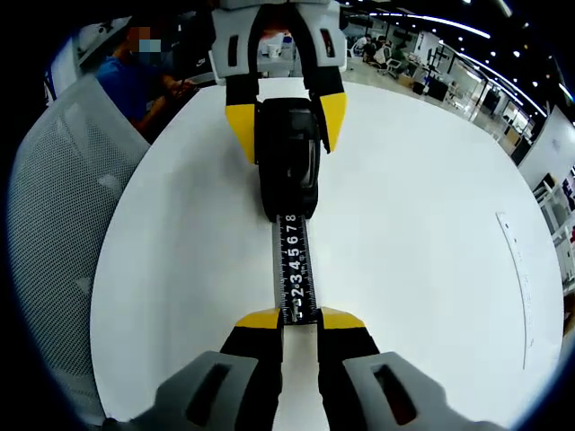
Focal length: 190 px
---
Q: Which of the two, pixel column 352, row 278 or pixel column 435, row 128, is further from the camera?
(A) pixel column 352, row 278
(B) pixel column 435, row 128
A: (B) pixel column 435, row 128
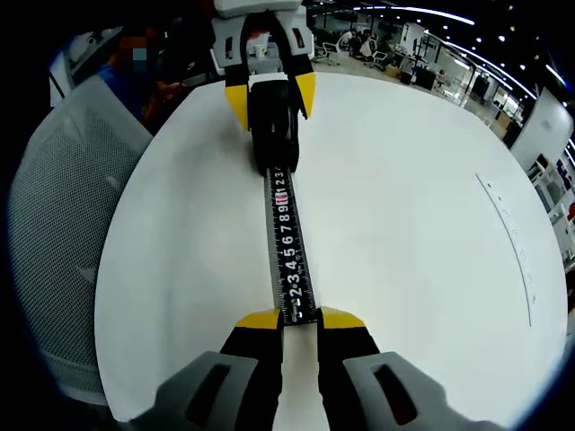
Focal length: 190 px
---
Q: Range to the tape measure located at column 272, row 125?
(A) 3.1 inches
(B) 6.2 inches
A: (B) 6.2 inches
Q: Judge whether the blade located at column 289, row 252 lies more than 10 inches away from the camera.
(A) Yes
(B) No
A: (B) No
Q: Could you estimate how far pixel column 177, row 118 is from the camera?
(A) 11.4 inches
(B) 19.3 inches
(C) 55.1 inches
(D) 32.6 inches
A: (A) 11.4 inches
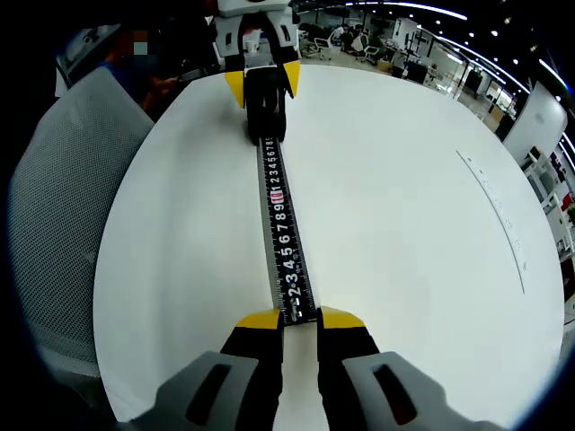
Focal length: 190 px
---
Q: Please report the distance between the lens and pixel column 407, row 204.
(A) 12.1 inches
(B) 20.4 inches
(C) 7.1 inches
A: (C) 7.1 inches
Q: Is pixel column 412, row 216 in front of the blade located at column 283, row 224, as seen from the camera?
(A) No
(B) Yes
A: (A) No
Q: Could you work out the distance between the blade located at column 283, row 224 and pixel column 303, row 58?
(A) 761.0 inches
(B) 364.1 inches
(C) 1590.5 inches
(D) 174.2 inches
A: (D) 174.2 inches
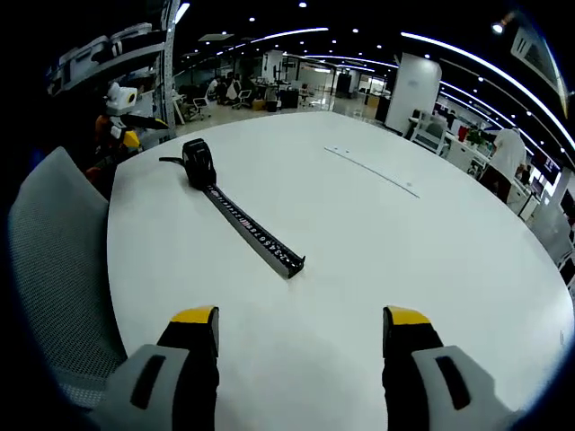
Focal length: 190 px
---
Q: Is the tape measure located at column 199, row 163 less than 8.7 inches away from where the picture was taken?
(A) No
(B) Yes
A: (A) No
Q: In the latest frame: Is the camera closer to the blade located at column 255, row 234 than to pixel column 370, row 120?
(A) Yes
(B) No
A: (A) Yes
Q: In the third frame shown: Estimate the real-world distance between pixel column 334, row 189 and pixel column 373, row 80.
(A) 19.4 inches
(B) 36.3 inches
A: (A) 19.4 inches
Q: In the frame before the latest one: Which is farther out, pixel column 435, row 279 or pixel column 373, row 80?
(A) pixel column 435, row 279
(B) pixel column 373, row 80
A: (B) pixel column 373, row 80
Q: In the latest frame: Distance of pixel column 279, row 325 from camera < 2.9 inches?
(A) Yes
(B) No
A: (B) No
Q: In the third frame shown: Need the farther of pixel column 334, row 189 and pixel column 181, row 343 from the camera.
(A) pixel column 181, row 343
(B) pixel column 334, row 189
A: (B) pixel column 334, row 189
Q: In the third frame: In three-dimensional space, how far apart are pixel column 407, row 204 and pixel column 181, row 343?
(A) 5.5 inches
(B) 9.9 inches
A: (B) 9.9 inches
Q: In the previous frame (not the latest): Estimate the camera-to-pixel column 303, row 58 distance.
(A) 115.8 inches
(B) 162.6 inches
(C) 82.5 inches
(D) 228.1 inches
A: (A) 115.8 inches
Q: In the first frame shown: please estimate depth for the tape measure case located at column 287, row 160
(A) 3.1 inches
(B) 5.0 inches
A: (B) 5.0 inches
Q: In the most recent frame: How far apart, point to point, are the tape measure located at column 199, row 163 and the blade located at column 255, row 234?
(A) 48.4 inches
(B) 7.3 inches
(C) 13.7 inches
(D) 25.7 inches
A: (B) 7.3 inches
